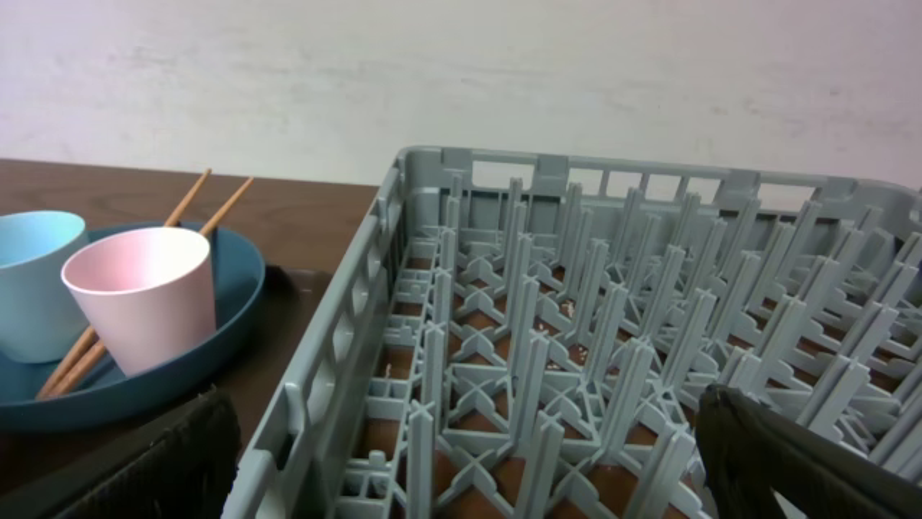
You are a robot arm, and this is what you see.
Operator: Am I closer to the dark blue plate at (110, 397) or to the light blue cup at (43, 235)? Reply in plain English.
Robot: Among the dark blue plate at (110, 397) and the light blue cup at (43, 235), the end effector's fingertips are closer to the dark blue plate.
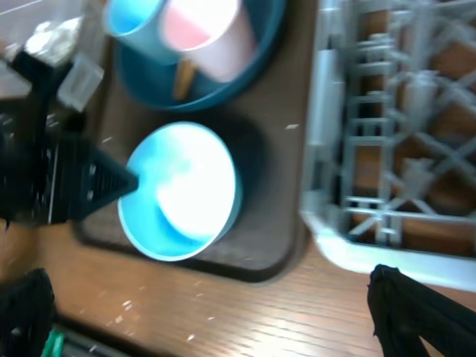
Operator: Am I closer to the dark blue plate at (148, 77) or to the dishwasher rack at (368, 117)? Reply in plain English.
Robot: Among the dark blue plate at (148, 77) and the dishwasher rack at (368, 117), the end effector's fingertips are closer to the dishwasher rack.
